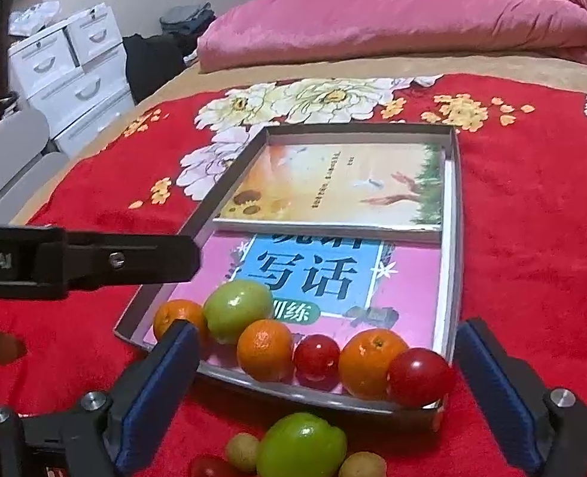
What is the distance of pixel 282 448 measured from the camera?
0.545ft

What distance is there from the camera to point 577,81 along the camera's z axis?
429 mm

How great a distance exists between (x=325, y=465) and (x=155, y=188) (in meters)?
0.36

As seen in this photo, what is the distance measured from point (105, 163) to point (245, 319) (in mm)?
438

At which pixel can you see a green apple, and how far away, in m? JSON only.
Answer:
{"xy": [236, 310], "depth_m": 0.225}

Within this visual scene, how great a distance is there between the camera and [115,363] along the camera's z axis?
253 mm

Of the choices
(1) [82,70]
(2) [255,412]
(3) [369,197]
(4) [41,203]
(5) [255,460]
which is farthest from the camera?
(1) [82,70]

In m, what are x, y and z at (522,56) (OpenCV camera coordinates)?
(0.431, -0.349, 0.539)

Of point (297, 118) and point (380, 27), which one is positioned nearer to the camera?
point (297, 118)

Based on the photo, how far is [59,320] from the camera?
299 mm

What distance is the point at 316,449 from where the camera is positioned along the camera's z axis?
163 mm

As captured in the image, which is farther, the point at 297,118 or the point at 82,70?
the point at 82,70

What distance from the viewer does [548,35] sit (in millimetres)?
501

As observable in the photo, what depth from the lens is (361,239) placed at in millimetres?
294

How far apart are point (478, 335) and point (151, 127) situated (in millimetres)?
609

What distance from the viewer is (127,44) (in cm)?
141.0

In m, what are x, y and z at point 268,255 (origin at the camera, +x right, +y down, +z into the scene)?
(-0.021, 0.014, 0.306)

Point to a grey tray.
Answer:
(455, 235)

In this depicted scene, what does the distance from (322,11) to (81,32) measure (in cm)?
110.3
